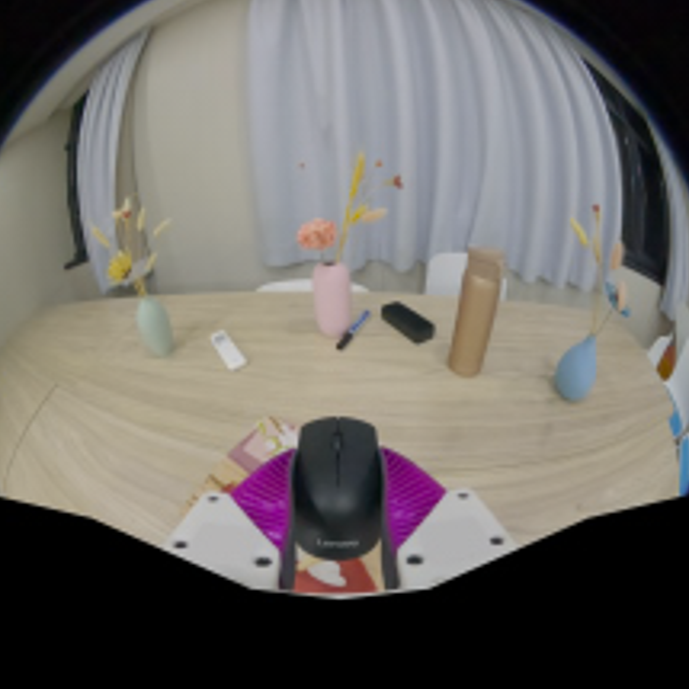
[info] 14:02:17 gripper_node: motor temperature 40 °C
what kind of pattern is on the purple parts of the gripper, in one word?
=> ridges
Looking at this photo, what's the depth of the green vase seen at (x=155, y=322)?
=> Roughly 46.0 centimetres.
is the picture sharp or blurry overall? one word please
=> blurry
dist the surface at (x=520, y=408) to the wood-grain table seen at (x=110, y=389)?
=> Roughly 78.0 centimetres.
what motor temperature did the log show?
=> the log showed a motor temperature of 40 °c.
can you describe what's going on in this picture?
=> a gripper is holding a black computer mouse above a light wooden table. three vases with flowers, a tall tan bottle, a white remote-like object, a marker and a black case are spread across the table. behind it are a couple of white chairs and long pale curtains.
